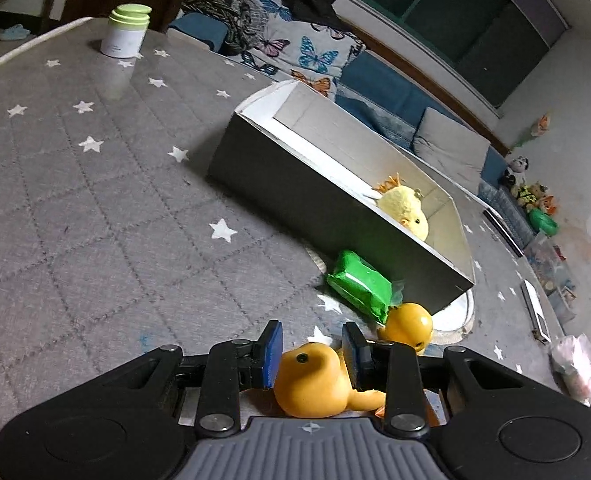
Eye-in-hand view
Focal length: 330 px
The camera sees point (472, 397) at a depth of 2.4 in.
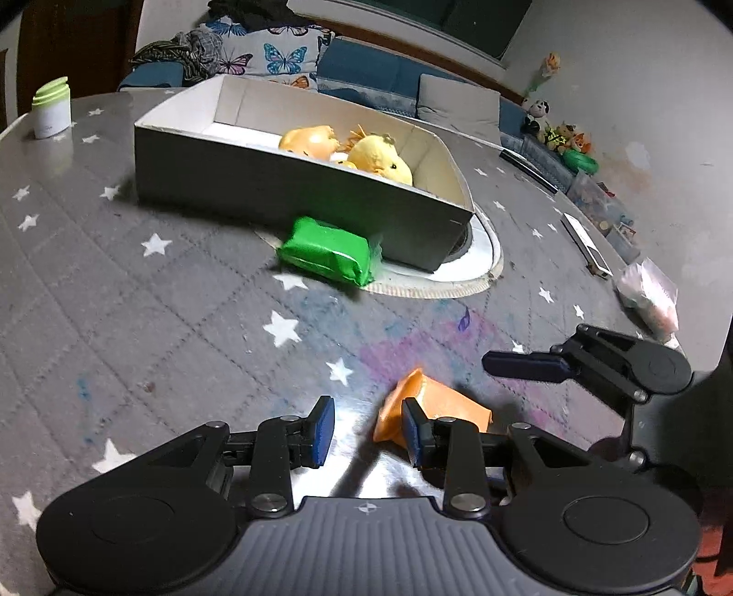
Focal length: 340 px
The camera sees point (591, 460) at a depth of 2.6 in.
